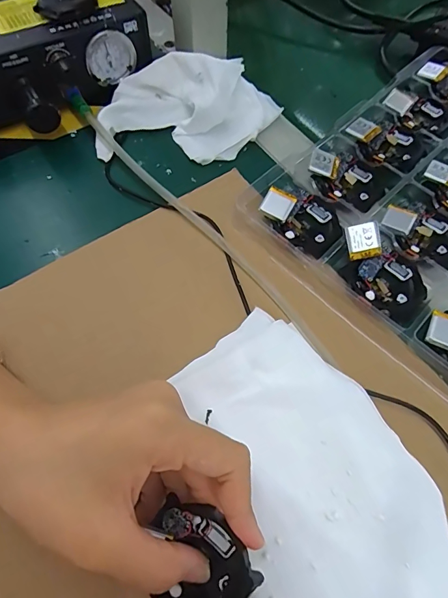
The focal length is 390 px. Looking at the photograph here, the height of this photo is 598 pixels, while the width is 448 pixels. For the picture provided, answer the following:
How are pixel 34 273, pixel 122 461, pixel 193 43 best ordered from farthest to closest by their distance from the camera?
pixel 193 43
pixel 34 273
pixel 122 461

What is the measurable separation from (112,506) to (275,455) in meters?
0.10

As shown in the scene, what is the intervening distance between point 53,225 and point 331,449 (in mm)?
246

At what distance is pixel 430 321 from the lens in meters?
0.24

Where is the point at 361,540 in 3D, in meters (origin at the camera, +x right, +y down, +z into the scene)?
(0.069, 0.121, 0.196)

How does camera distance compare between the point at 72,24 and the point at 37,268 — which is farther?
the point at 72,24

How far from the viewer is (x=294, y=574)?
189mm

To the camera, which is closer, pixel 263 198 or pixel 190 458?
pixel 190 458

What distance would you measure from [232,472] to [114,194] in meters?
0.23

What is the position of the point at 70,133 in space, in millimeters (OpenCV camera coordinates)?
(-135, -145, 344)

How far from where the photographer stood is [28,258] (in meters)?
0.28

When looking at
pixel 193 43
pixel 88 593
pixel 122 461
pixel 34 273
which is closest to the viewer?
pixel 122 461

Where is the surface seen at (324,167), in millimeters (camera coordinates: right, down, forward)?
(78, -103, 305)

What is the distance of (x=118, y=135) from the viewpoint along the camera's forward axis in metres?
0.34

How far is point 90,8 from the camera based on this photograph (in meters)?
0.32

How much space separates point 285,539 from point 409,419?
0.10 m

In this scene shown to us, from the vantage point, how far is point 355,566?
0.19 metres

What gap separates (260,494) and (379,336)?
0.12m

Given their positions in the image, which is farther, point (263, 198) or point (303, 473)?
point (263, 198)

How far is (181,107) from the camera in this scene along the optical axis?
0.36 m

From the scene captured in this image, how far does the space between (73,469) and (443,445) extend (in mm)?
196

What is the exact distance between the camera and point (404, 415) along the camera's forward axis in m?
0.23

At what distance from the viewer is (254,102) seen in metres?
0.34
